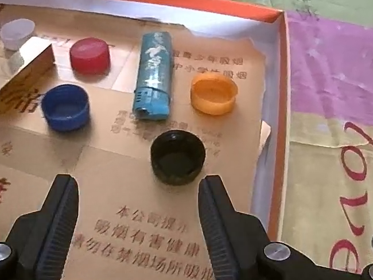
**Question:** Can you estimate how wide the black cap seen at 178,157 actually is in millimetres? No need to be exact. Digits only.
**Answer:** 30

